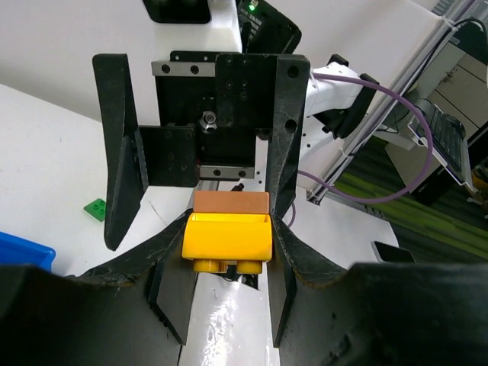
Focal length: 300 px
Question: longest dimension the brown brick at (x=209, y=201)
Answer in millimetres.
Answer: Approximately 31 mm.

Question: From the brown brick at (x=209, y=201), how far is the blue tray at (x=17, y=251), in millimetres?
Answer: About 445 mm apart.

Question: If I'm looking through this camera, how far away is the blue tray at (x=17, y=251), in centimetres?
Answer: Approximately 42.9 cm.

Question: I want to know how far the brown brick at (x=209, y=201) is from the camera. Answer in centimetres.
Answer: Somewhere near 12.6 cm.

